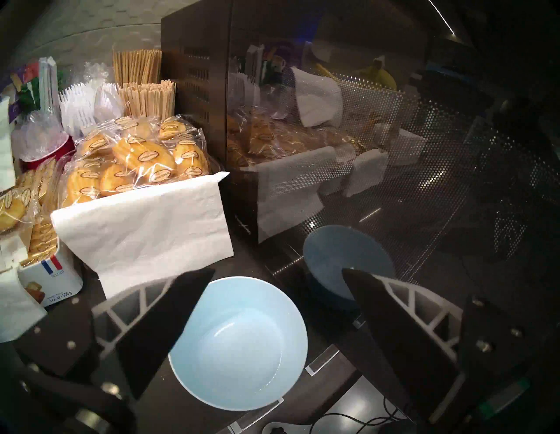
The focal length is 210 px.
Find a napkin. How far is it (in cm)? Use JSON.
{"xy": [146, 223], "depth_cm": 20.9}
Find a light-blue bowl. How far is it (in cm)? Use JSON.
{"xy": [242, 342], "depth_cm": 20.9}
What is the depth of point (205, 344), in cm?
20.3
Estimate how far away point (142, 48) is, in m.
0.39
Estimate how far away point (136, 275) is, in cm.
23.0
